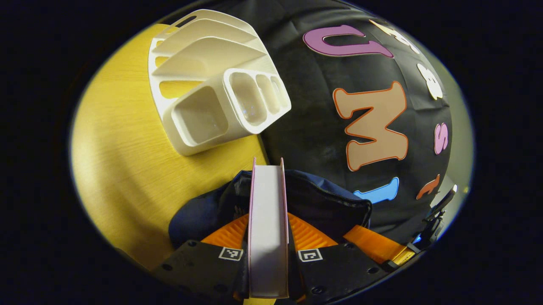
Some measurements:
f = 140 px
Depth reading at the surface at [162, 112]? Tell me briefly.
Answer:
Maybe 15.2 cm.
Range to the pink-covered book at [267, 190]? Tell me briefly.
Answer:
Estimated at 12.5 cm.
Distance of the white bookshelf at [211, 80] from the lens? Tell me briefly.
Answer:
I'd estimate 12.3 cm.
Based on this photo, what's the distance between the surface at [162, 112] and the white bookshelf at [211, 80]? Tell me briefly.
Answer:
roughly 11.0 cm
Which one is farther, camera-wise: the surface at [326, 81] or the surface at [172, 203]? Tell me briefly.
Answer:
The more distant is the surface at [326, 81].
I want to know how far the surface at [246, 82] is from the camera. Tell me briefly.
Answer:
The surface at [246, 82] sits about 17.6 cm away.
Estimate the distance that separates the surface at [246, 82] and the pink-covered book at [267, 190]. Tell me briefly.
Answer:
approx 17.4 cm
